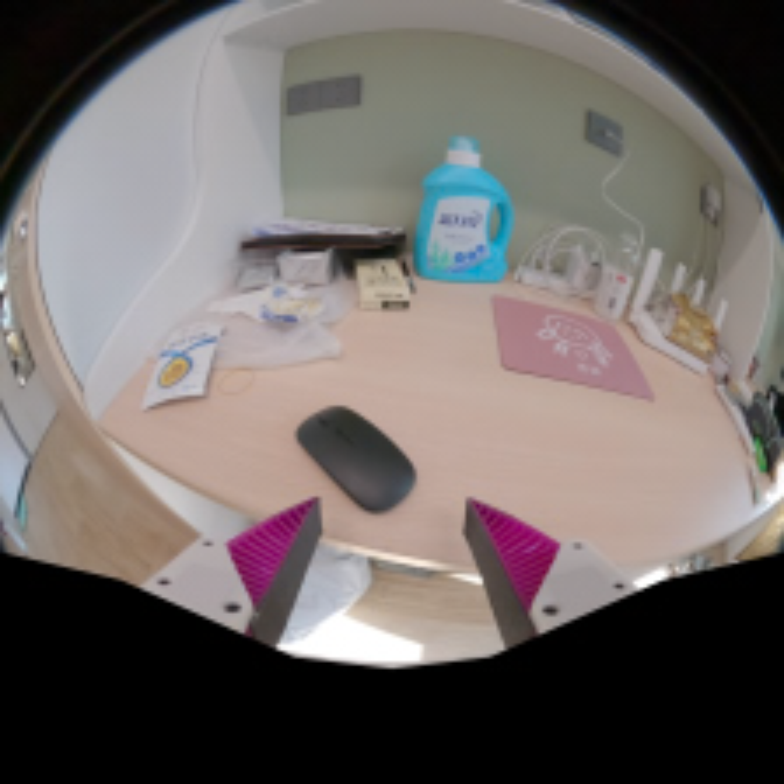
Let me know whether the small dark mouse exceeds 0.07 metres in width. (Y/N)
N

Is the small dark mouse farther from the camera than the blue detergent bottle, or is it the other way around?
blue detergent bottle

